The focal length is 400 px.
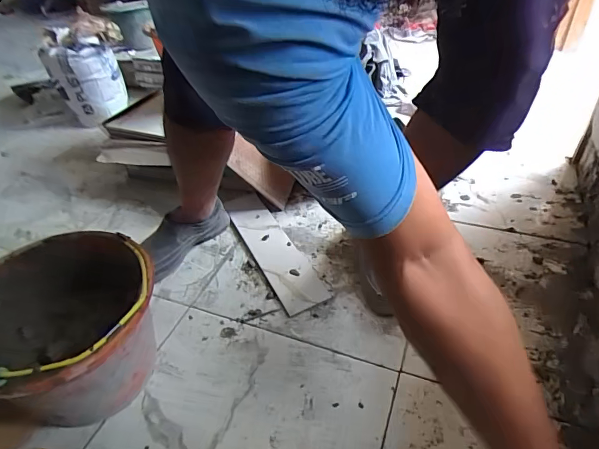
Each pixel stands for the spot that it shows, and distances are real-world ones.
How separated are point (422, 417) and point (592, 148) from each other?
0.748 metres

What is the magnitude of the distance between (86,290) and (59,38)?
1.122m

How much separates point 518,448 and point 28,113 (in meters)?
1.948

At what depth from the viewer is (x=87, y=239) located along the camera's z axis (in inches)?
26.59

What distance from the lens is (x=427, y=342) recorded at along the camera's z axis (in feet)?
1.162

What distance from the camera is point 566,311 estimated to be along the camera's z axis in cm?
70.1

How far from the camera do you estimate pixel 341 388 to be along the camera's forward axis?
62.5 cm

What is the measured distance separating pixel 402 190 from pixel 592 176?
0.803m

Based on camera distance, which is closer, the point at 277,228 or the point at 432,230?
the point at 432,230

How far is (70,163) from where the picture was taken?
4.050ft

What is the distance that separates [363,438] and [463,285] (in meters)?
0.337

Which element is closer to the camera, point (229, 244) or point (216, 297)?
point (216, 297)

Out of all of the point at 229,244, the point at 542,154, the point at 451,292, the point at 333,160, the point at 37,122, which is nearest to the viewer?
the point at 333,160

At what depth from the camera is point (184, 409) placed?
61.8 cm

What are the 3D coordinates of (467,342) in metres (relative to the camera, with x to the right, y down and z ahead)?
(0.142, 0.100, 0.340)

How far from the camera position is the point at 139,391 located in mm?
637

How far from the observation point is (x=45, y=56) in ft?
4.297

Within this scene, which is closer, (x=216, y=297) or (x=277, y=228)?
(x=216, y=297)

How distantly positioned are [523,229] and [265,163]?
1.993 ft

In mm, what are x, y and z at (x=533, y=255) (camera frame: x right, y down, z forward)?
(472, 62, 809)

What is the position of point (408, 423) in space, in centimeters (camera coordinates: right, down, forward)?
(15.7, 28.7, 57.9)

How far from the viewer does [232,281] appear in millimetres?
812

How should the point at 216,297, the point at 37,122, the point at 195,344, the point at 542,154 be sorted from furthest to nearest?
the point at 37,122 → the point at 542,154 → the point at 216,297 → the point at 195,344
